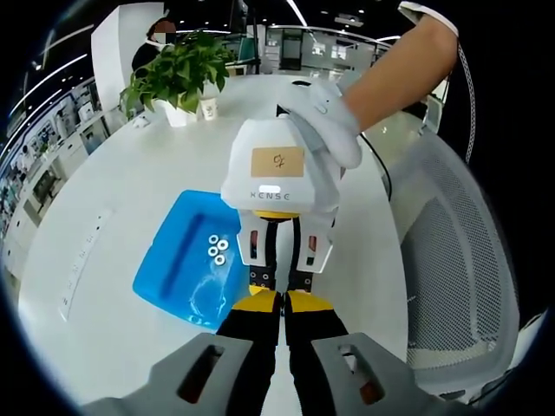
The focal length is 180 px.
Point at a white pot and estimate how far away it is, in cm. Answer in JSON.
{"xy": [178, 117], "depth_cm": 50.6}
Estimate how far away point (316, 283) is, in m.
0.219
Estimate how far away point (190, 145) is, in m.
0.439
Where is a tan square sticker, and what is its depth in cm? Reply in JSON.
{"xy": [272, 162], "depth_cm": 8.6}
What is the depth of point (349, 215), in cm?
29.4
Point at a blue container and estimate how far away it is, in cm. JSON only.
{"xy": [178, 277], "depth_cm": 20.9}
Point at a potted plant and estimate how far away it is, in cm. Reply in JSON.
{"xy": [174, 80], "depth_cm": 37.1}
